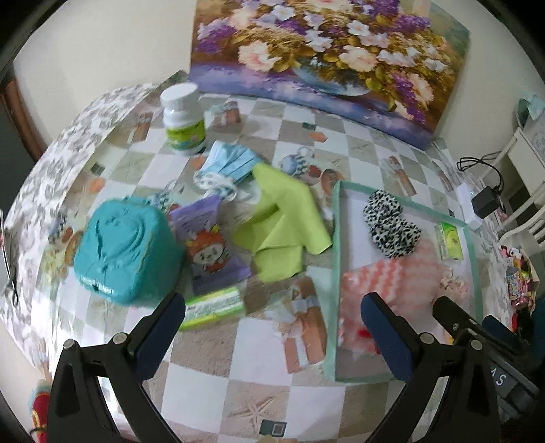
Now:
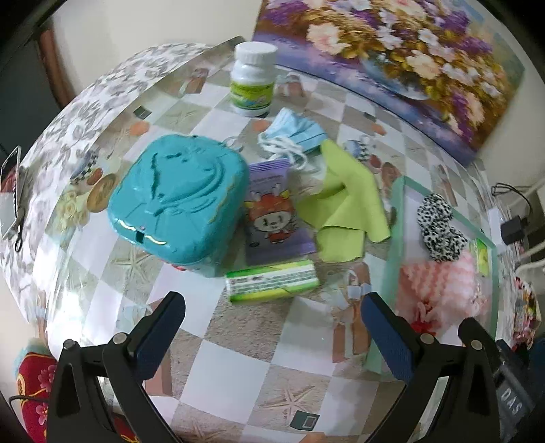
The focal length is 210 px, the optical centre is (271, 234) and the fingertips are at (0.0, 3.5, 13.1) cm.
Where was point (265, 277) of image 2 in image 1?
[204, 305]
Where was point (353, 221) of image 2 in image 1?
[289, 238]
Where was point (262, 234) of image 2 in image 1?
[201, 268]
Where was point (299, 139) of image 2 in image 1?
[230, 170]
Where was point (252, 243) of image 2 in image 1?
[194, 276]
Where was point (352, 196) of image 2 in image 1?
[286, 215]
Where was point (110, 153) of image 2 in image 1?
[76, 212]
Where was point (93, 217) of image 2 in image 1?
[71, 271]
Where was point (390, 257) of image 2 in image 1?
[334, 265]
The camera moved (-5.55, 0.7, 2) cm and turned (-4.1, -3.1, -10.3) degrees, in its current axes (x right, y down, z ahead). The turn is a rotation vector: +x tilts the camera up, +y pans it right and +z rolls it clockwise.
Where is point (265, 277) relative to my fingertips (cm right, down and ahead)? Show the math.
In image 1: (204, 305)
Lens distortion: too large to triangulate
Depth by eye ≈ 14.1 cm
Right of the camera = (x - centre x) * depth / focal length = (265 - 271) * 14.1 / 210 = -0.4 cm
Down from the camera = (y - centre y) * depth / focal length = (277 - 234) * 14.1 / 210 = 2.9 cm
From the fingertips = (right, down, depth) - fingertips = (-0.4, 2.9, 14.1) - (0.0, 3.5, 13.1) = (-0.4, -0.6, 1.0) cm
Is that point where the fingertips would close? maybe
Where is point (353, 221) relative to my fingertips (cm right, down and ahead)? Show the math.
In image 1: (289, 238)
Lens distortion: too large to triangulate
Depth by eye ≈ 21.1 cm
Right of the camera ≈ 8.7 cm
Down from the camera ≈ -1.4 cm
From the fingertips = (right, down, depth) - fingertips = (8.7, -1.4, 21.1) - (0.0, 3.5, 13.1) = (8.7, -4.9, 8.0) cm
Is that point where the fingertips would close? no
